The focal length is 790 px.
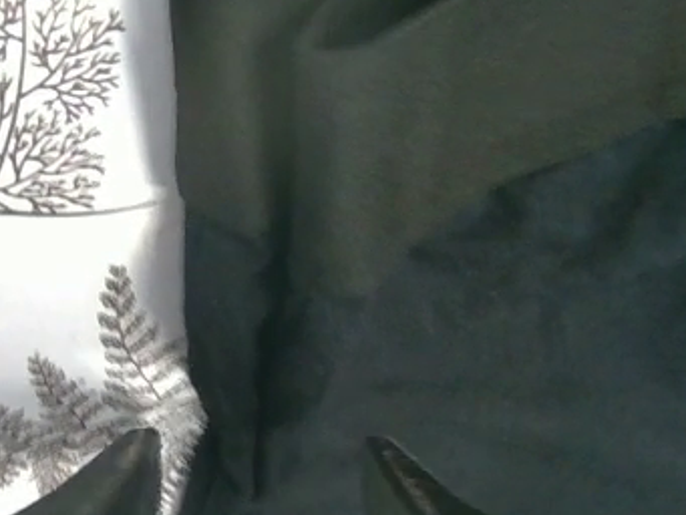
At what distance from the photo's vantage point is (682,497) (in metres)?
0.237

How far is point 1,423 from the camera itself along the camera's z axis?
0.130 meters

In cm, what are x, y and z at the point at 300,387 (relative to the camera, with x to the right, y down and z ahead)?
(-0.8, 2.4, 14.6)

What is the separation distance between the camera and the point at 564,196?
15.8cm

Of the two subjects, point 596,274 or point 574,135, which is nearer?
point 574,135

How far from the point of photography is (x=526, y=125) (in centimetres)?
13.5

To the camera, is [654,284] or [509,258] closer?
[509,258]

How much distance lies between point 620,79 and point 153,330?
0.091 m

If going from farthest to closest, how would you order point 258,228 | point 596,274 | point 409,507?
point 596,274 → point 258,228 → point 409,507

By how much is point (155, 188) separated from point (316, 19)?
1.36 inches

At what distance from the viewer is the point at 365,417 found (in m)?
0.164

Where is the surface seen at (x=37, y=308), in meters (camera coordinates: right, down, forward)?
(-0.049, 0.008, 0.122)

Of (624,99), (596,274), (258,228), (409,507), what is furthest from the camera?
(596,274)

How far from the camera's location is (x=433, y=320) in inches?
6.29

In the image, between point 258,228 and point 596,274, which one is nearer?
point 258,228

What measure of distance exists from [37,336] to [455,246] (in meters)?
0.078

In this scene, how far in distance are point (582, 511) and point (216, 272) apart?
0.473 feet

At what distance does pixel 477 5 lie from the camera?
11.7 centimetres

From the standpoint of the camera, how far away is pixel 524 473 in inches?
7.92

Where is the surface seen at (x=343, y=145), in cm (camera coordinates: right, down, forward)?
(0.0, -1.5, 11.4)

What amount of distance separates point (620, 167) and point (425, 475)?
7.7 cm

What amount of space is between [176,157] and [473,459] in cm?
11.0

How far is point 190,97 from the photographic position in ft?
0.369
